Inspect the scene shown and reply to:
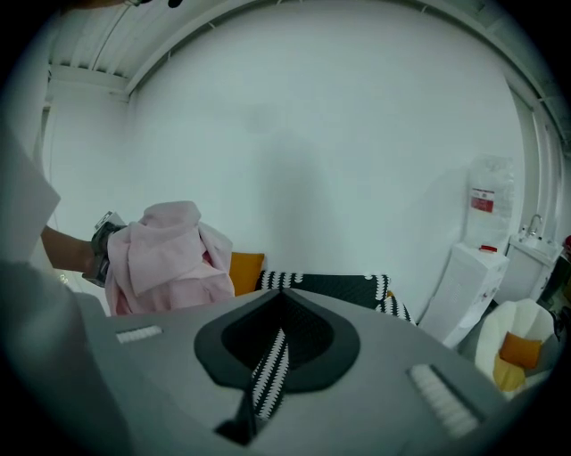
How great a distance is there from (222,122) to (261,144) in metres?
0.372

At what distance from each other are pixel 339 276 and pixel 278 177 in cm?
74.5

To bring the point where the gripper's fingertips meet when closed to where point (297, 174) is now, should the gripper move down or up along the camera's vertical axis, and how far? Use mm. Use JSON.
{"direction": "up", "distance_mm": 355}

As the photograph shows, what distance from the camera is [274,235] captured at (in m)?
0.881

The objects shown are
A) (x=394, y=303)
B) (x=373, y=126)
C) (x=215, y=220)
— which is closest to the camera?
(x=373, y=126)

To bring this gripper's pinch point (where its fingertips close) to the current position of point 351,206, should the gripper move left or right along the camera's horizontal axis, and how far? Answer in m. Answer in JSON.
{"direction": "right", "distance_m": 0.388}

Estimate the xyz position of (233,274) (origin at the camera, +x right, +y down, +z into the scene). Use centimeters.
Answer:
(-34.4, 32.7, 84.8)

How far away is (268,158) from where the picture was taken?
29.79 inches

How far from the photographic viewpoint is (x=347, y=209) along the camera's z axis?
729 millimetres

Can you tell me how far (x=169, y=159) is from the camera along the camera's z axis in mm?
937

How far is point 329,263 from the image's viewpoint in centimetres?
83.9

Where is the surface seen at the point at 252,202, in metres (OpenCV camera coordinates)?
(-0.210, -0.156, 0.856)

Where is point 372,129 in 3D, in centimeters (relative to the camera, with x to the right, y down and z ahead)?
(48.7, -53.6, 56.9)

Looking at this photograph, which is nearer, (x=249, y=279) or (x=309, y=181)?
(x=309, y=181)

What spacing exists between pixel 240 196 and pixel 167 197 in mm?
864

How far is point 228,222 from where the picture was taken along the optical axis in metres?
0.938

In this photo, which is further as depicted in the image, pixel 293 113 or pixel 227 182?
pixel 227 182

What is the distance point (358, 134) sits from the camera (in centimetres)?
59.9

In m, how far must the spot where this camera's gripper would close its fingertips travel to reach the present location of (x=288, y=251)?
0.791

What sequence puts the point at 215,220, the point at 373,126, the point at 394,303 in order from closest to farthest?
the point at 373,126 < the point at 394,303 < the point at 215,220

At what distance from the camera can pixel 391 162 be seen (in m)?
0.592

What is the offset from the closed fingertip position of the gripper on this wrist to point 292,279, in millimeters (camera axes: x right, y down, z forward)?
(62, 314, 790)

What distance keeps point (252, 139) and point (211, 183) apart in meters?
0.432

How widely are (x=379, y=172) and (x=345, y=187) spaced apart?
0.215 meters

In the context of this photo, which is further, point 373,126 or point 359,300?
point 359,300

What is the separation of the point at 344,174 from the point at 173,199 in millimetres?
1404

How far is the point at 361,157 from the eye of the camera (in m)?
0.631
